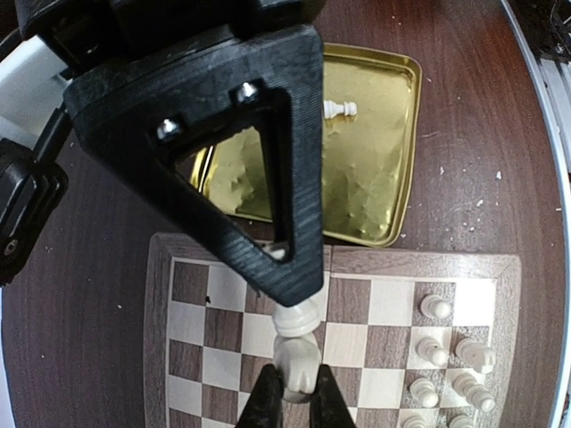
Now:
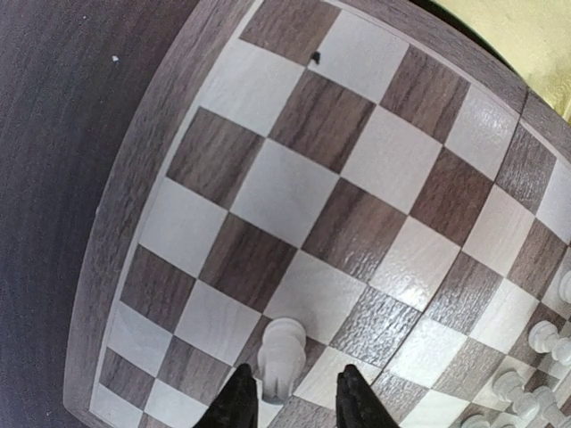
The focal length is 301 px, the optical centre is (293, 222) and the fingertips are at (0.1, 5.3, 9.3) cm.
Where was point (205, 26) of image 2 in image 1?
[154, 296]
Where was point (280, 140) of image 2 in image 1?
[209, 345]
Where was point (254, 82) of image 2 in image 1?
[187, 321]
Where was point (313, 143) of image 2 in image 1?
[223, 342]
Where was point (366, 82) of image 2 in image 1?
[234, 303]
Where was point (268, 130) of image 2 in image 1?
[202, 342]
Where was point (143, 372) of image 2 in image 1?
out of view
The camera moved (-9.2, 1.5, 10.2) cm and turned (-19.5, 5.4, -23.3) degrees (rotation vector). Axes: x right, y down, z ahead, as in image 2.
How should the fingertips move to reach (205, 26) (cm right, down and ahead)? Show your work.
In image 1: (154, 296)
Lens distortion: too large to triangulate
Estimated depth ≈ 10.1 cm
Right of the camera ≈ -3.6 cm
Down from the camera ≈ -8.0 cm
Offset = (right, down, depth) - fingertips = (-3.6, -8.0, 10.1) - (0.1, 5.3, 9.3) = (-3.7, -13.3, 0.8) cm
Between the fingers? no
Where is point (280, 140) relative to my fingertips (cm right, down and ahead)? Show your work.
In image 1: (209, 345)
Lens distortion: too large to triangulate
Estimated depth ≈ 10.6 cm
Right of the camera = (x - centre x) * depth / focal length = (280 - 293) * 10.6 / 301 = -0.5 cm
Down from the camera = (y - centre y) * depth / focal length = (140 - 222) * 10.6 / 301 = -2.9 cm
Offset = (right, down, depth) - fingertips = (-0.5, -2.9, 10.6) - (0.1, 5.3, 9.3) = (-0.6, -8.2, 1.3) cm
Between the fingers? no
